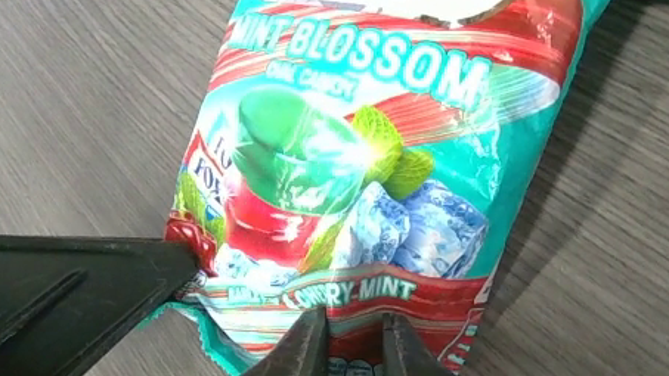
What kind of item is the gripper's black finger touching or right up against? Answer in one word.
Bag
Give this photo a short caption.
Mint Blossom candy bag by a gripper
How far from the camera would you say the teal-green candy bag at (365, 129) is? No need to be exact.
142 mm.
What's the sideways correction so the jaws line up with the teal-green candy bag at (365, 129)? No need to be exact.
2 mm to the right.
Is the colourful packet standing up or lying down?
It is lying down flat on the grey wood-grain surface.
